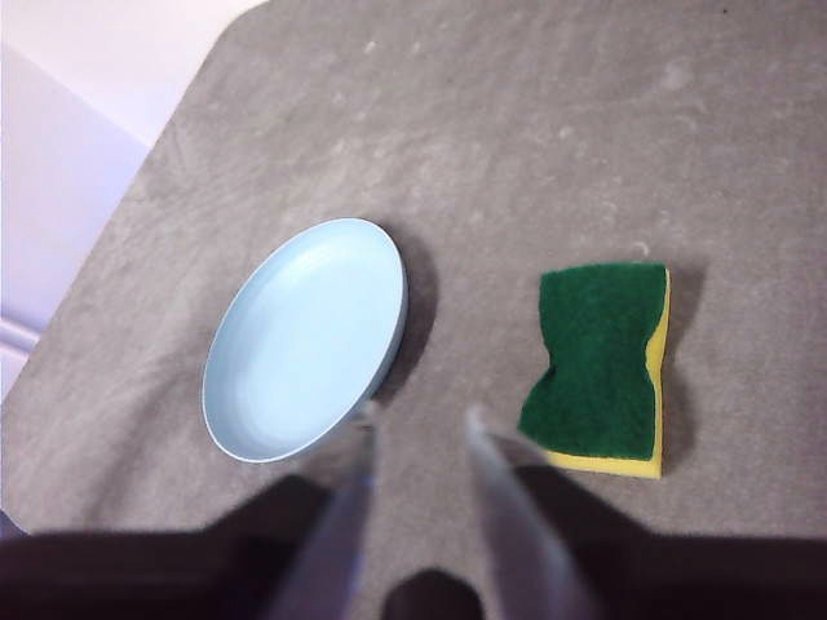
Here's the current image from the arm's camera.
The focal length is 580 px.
- Would you say the sponge at (x=592, y=410) is farther from the viewer than the plate at (x=305, y=342), or closer to the viewer?
= closer
- Would a person carrying the plate at (x=305, y=342) over to the sponge at (x=592, y=410) have to move it toward the right or the left side of the photo?
= right
